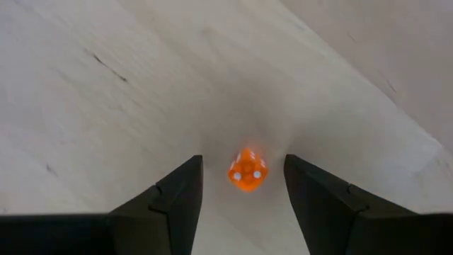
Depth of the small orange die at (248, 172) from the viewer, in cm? approx. 10 centimeters
